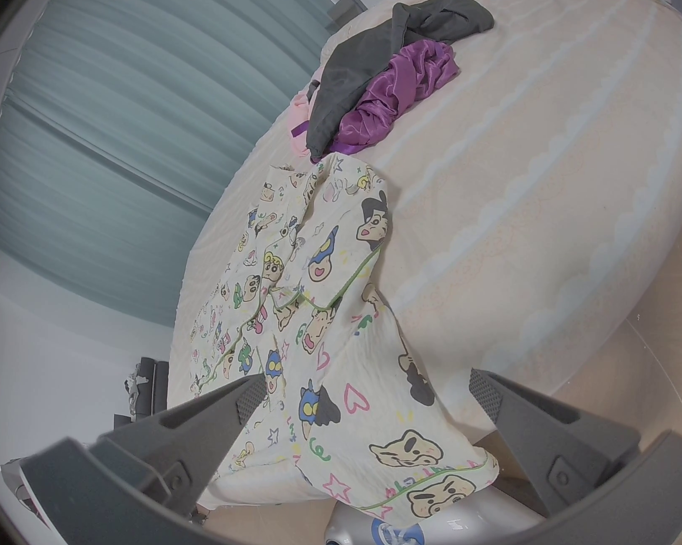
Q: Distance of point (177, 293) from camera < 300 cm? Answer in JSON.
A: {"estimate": true}
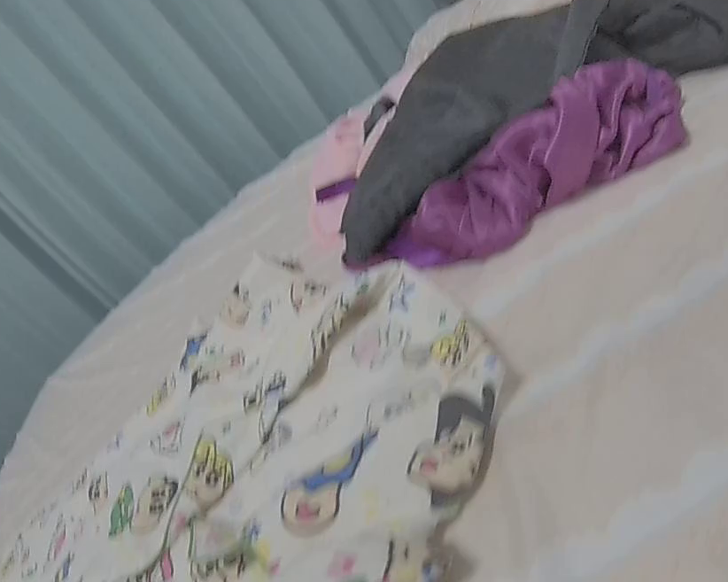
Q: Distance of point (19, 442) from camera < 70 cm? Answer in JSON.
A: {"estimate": false}
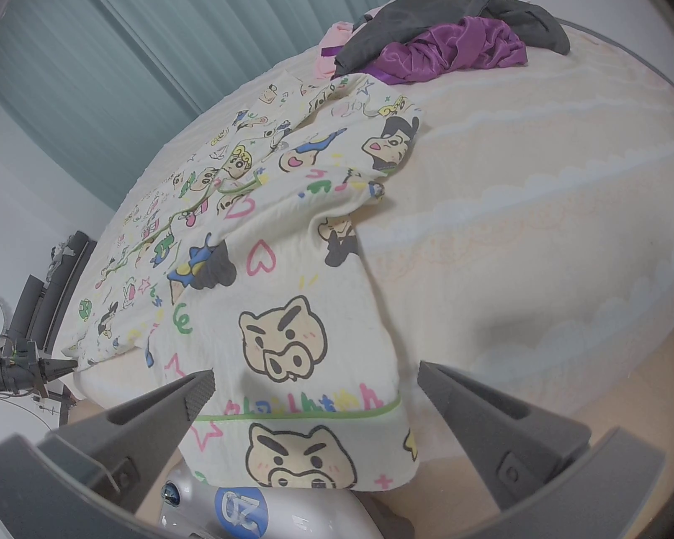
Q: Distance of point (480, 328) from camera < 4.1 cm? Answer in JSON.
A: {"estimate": false}
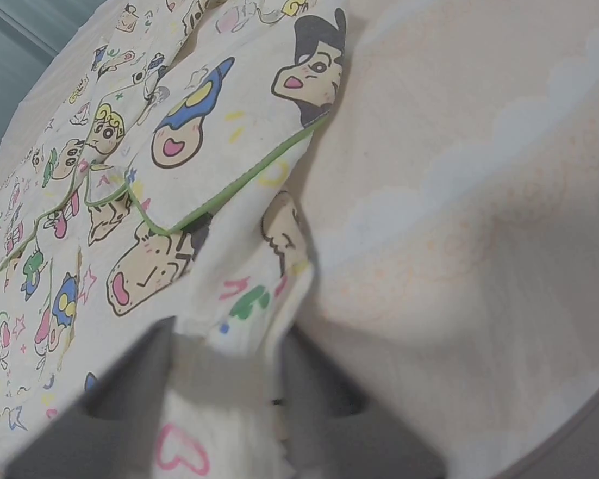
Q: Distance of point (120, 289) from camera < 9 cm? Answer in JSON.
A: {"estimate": false}
